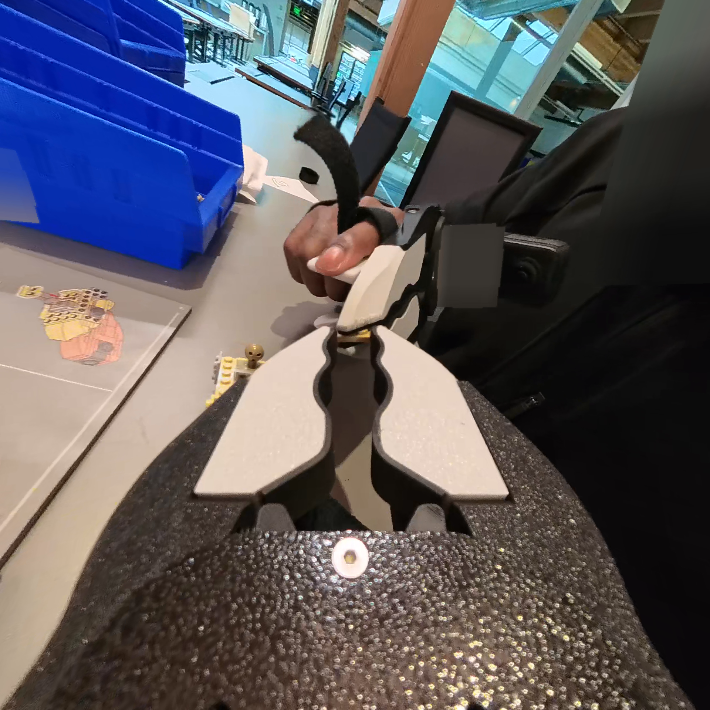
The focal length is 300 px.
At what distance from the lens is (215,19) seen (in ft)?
14.426

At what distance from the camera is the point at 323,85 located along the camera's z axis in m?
3.835

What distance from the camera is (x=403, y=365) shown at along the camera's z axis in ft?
0.330

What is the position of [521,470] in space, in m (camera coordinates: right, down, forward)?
(0.038, 0.026, 0.068)

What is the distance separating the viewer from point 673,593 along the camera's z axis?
0.166m

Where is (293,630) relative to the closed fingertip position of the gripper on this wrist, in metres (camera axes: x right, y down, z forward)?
(-0.008, 0.049, -0.101)

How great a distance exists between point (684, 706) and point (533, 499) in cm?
2.8

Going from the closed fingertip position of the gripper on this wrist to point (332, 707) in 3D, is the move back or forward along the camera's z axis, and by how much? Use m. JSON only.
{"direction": "back", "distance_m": 0.107}

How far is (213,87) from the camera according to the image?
4.408 ft

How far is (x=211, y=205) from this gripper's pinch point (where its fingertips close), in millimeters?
229

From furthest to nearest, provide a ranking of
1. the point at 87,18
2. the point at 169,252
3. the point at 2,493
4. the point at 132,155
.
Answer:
1. the point at 87,18
2. the point at 169,252
3. the point at 132,155
4. the point at 2,493

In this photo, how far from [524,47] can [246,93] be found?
395.1cm

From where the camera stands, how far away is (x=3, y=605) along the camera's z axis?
10.9 cm

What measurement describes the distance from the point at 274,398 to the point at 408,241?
0.112 metres

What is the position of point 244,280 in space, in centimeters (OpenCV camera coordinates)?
(-11.3, -7.6, 30.4)

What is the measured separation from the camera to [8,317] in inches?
7.05

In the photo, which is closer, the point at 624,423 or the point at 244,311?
the point at 624,423

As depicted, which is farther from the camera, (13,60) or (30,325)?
(13,60)

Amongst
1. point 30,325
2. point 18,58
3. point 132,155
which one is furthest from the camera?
point 18,58

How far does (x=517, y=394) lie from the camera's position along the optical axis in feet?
0.862

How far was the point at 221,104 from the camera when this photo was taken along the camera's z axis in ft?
3.718

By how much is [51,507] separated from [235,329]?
153mm

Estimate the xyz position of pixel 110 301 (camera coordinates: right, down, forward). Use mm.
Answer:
(-178, -39, 217)

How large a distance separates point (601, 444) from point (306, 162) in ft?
3.709

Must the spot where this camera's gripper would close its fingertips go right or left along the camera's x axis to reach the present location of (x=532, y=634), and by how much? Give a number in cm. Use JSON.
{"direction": "right", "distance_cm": 2.5}

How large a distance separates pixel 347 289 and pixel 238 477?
17.2 cm

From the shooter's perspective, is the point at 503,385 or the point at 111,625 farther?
the point at 503,385
